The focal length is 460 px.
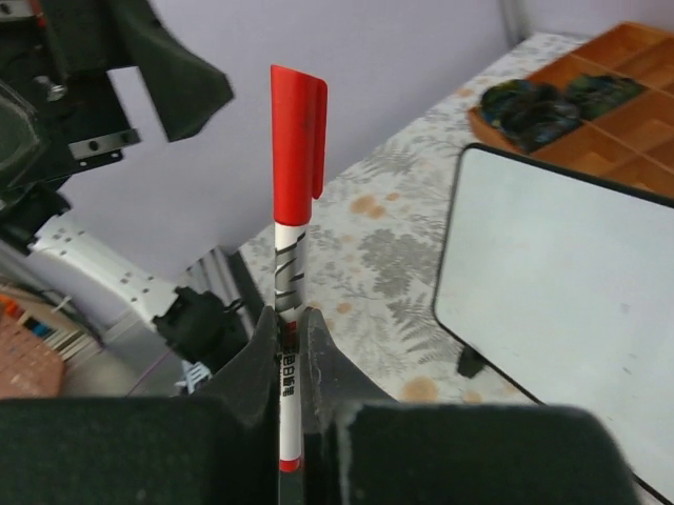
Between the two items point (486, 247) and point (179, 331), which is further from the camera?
point (179, 331)

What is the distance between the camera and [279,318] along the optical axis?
127 mm

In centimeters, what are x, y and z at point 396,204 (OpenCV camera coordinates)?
(9.3, -7.6, 74.1)

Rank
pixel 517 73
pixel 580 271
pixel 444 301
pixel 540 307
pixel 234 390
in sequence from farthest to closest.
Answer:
pixel 517 73
pixel 444 301
pixel 540 307
pixel 580 271
pixel 234 390

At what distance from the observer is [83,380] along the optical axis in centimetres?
81.2

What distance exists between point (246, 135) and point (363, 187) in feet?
0.755

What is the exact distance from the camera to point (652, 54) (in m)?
0.656

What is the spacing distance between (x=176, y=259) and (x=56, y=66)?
0.666 m

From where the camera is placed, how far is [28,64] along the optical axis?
0.234 meters

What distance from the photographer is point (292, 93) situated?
11.0 cm

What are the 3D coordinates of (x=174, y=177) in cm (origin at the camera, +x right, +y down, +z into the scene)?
(-29.2, -13.5, 79.5)

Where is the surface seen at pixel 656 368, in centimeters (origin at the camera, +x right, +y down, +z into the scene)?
(22.3, 8.2, 33.6)

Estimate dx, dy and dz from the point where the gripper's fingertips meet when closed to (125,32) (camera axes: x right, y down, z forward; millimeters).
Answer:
(-105, -144, 97)

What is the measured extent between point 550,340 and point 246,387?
0.388 metres

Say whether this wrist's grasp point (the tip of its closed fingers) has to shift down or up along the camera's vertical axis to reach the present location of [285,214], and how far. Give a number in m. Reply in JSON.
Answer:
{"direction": "up", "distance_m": 0.030}

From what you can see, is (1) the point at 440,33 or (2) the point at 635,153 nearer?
(2) the point at 635,153

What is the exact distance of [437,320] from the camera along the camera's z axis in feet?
1.764

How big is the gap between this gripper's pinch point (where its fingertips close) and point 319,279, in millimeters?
557

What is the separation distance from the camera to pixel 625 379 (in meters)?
0.356

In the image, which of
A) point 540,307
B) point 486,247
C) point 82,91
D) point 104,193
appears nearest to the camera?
point 82,91

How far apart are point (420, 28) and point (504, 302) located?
0.608 m

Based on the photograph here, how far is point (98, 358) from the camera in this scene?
83.5 cm

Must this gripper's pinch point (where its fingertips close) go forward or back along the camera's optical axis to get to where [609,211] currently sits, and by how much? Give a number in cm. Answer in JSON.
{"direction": "forward", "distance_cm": 19.6}

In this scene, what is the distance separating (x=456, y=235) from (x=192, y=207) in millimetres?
535

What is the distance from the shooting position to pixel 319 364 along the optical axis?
0.305ft

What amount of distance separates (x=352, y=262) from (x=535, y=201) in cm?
34.0

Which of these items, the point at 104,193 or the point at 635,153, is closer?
the point at 635,153
